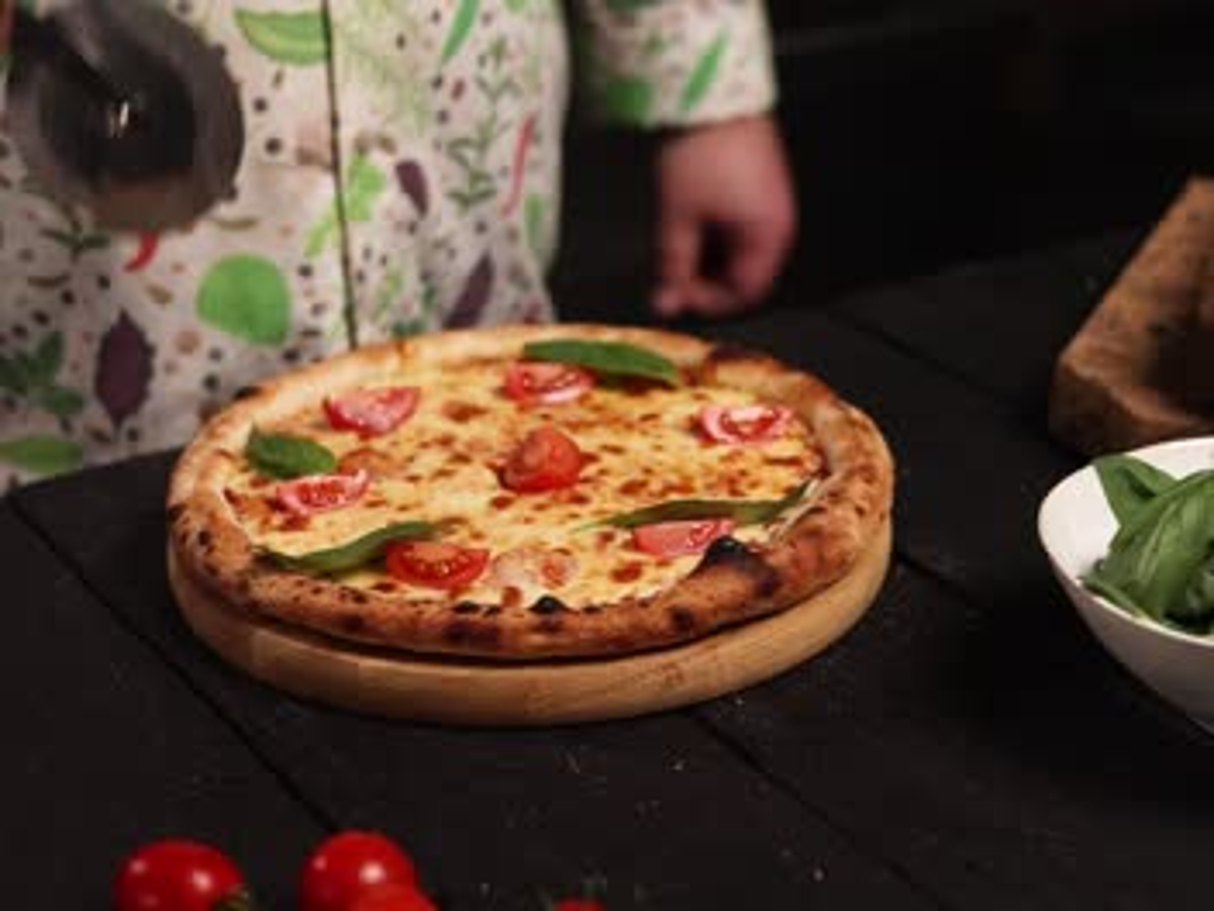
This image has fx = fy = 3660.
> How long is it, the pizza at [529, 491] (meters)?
0.31 metres.
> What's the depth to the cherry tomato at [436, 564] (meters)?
1.50 metres.
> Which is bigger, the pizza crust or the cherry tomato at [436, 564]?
The pizza crust.
